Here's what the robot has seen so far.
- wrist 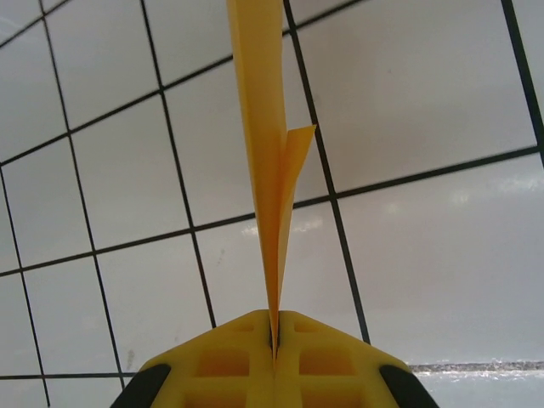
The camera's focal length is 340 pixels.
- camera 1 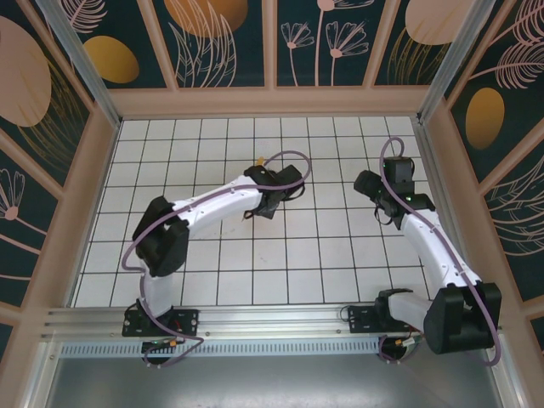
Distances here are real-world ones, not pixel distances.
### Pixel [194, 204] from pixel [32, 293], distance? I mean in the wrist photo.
20.2cm

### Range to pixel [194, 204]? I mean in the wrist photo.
22.9cm

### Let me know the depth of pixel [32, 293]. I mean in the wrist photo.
30.6cm

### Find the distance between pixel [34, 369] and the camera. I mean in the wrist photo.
31.2cm

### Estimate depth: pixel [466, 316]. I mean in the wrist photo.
16.8cm

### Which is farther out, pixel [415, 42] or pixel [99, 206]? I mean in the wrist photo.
Pixel [99, 206]

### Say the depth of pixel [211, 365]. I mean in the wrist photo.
6.9cm

